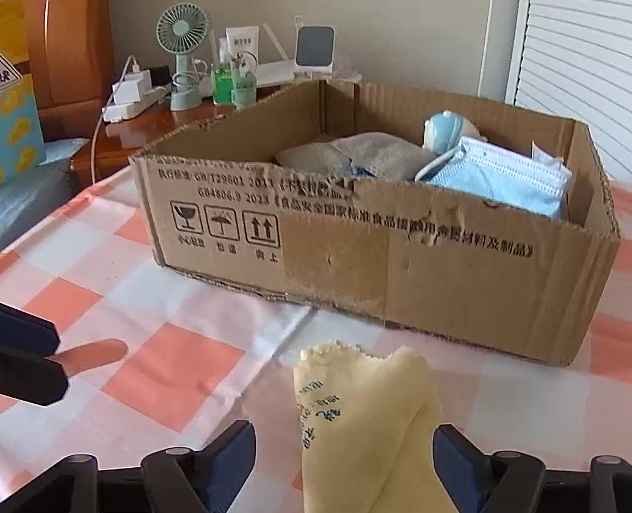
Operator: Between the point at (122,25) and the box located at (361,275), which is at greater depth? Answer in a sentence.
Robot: The point at (122,25) is further away.
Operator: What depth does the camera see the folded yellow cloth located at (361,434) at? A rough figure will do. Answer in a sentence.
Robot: The depth is 0.15m.
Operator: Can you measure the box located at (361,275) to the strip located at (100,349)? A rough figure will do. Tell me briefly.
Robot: Just about 0.12m.
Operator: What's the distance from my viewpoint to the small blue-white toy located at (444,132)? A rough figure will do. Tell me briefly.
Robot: Maybe 0.36m.
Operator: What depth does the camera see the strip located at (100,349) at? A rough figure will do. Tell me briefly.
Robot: Close to 0.17m.
